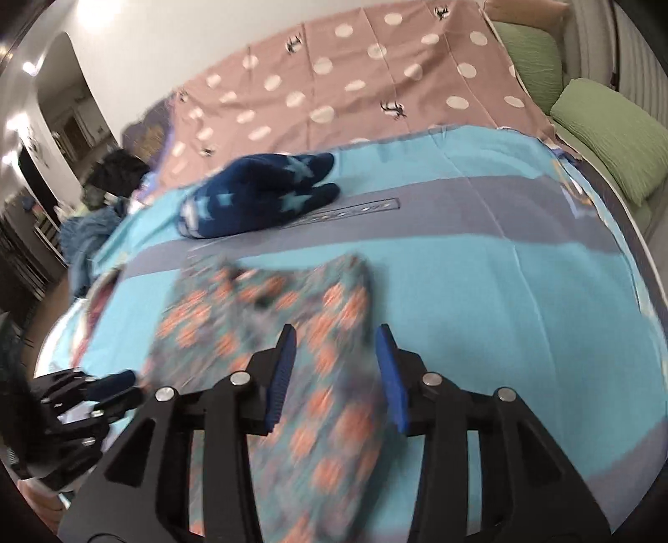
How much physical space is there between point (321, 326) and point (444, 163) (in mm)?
396

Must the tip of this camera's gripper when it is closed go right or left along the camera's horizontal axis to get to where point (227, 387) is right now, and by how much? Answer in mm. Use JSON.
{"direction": "left", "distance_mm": 35}

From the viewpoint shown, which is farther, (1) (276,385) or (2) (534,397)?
(2) (534,397)

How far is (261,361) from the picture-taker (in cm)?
8.7

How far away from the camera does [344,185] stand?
47.1cm

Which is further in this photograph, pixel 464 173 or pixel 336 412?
pixel 464 173

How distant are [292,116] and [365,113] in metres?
0.222

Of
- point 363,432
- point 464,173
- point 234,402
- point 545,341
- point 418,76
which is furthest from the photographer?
point 418,76

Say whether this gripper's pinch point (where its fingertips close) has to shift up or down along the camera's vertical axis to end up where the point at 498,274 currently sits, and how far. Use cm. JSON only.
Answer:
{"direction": "up", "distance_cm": 2.8}

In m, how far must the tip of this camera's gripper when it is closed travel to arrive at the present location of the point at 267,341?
0.085

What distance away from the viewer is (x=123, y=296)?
329 millimetres

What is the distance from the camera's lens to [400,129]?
565 millimetres

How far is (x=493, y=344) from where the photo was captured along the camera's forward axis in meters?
0.157

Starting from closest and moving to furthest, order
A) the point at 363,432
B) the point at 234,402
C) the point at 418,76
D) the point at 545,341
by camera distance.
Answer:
1. the point at 234,402
2. the point at 363,432
3. the point at 545,341
4. the point at 418,76

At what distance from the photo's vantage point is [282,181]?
346 mm

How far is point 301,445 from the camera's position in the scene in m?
0.125

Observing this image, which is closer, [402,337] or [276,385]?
[276,385]

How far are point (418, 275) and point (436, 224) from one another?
0.077 meters

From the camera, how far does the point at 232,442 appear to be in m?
0.049

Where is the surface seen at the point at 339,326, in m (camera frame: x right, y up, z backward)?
(0.004, -0.046, -0.188)

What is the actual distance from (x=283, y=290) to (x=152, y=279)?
0.846 feet

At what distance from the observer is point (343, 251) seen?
0.838ft

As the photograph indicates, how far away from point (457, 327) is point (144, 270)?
48.9 cm

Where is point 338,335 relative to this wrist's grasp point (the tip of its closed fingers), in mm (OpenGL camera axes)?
(2, -15, -52)

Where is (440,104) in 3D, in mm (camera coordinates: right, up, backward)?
(301, 455, -582)

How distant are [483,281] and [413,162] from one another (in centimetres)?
36.8

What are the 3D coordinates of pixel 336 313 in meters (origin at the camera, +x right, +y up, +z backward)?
(0.001, -0.038, -0.197)
